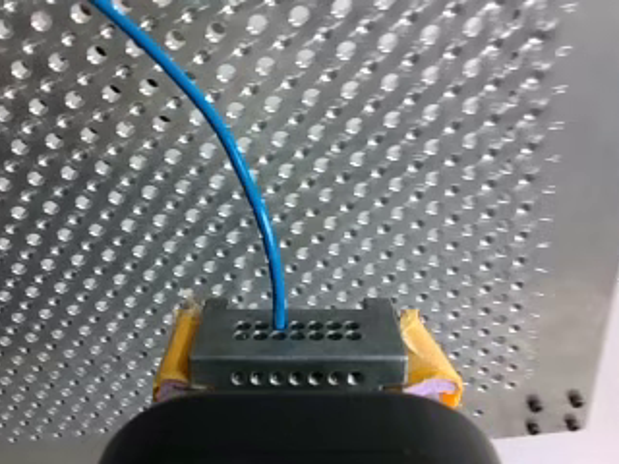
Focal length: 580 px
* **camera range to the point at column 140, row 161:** 12.8 in
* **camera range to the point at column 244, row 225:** 13.7 in
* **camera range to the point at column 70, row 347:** 16.1 in
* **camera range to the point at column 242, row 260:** 14.4 in
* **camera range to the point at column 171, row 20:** 10.9 in
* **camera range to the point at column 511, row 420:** 18.3 in
